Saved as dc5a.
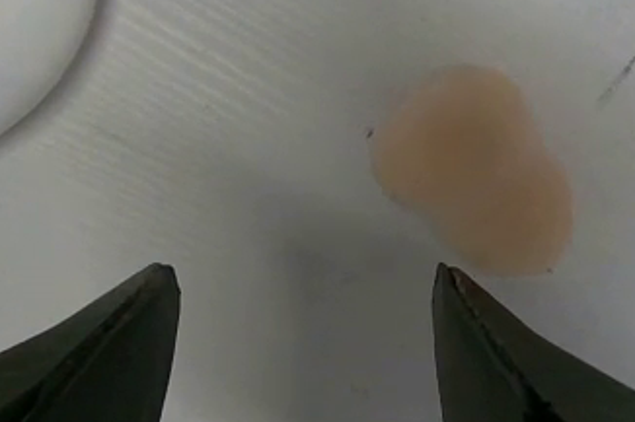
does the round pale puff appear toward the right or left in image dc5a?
right

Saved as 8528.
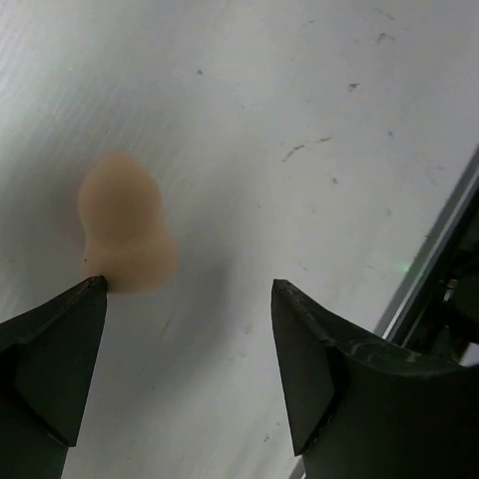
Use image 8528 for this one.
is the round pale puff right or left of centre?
left

